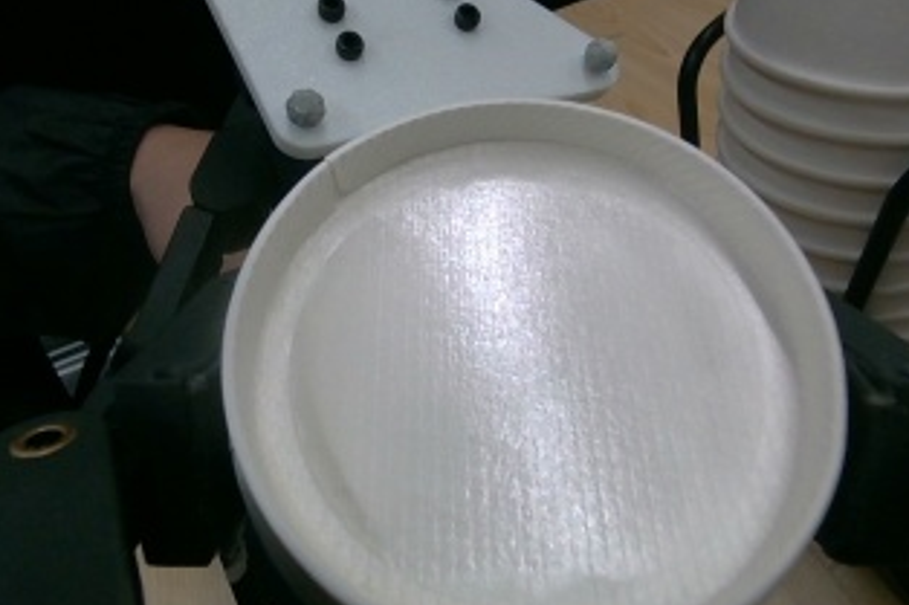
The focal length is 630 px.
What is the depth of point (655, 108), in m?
0.407
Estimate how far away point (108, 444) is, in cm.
6.3
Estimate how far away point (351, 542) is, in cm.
6.5
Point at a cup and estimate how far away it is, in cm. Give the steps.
Location: (534, 366)
Opposite edges: (224, 357), (840, 357)
Span in the image = 840 − 224 = 616 px
Physical span ≈ 7.1 cm
Depth = focal length × physical span / span in the image = 630 × 7.1 / 616 = 7.3 cm
